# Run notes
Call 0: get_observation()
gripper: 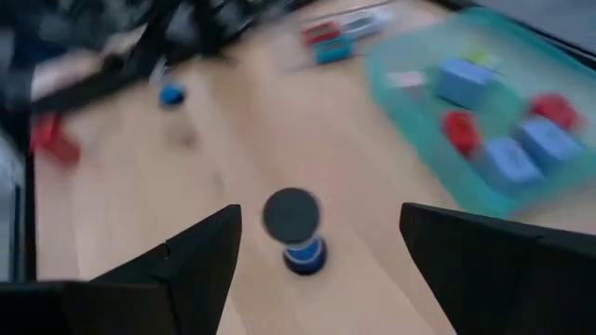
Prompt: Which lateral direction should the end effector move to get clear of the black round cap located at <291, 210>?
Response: right

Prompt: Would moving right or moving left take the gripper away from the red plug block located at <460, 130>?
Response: left

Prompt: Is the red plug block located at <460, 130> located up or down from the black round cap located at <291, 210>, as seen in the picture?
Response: up

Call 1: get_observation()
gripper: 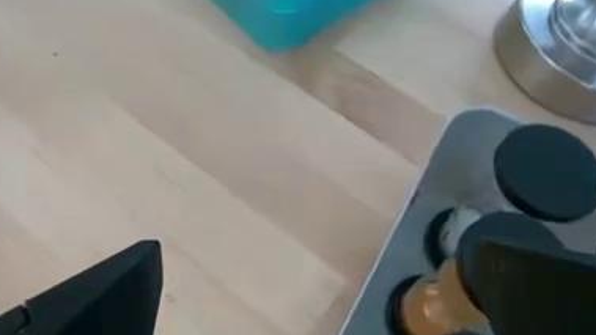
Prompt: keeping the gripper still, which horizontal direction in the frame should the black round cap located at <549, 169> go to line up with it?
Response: left

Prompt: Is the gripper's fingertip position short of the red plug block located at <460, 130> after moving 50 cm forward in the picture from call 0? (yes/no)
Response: no

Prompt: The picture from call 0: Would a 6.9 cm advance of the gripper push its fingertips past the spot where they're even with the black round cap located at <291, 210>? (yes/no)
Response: no

